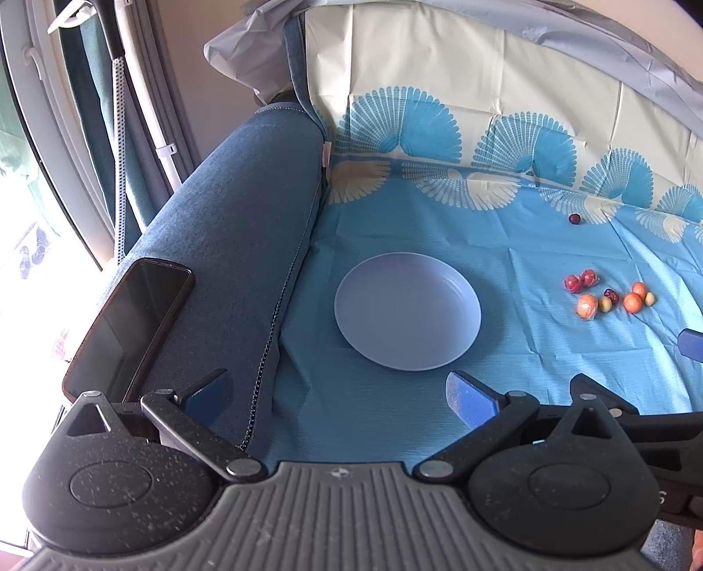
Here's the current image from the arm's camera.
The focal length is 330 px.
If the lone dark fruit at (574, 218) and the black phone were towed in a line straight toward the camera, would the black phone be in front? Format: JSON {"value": "yes"}
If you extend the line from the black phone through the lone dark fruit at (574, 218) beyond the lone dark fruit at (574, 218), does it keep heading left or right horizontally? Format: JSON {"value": "right"}
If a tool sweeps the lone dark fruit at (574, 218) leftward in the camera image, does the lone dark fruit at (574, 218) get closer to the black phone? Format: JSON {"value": "yes"}
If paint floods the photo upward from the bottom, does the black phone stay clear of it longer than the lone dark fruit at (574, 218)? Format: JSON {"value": "no"}
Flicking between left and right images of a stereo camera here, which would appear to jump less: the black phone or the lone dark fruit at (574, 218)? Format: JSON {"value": "the lone dark fruit"}
